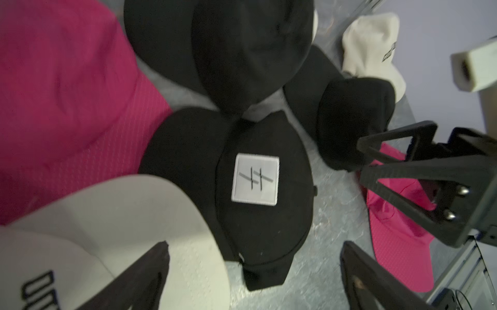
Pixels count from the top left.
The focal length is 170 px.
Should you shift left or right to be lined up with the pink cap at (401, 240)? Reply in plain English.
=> To center on the pink cap at (401, 240), the arm must translate right.
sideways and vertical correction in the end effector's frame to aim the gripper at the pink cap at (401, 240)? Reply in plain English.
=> To center the pink cap at (401, 240) on the tool axis, the gripper moves 27.0 cm to the right and 18.5 cm down.
